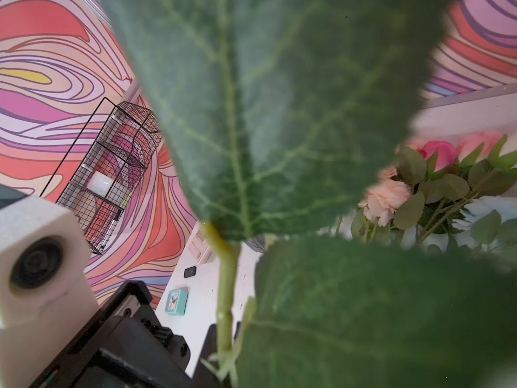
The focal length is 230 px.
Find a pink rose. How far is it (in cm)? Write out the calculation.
Location: (489, 137)
Endpoints: (475, 132), (484, 158)
Span in pixels = sqrt((484 - 475)^2 + (158 - 132)^2) = 28 px
Real span ≈ 4.0 cm
Depth = focal length * real span / span in pixels = 230 * 4.0 / 28 = 32.9 cm
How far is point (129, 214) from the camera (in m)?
0.76
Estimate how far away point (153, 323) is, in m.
0.17
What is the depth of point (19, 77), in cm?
57.3
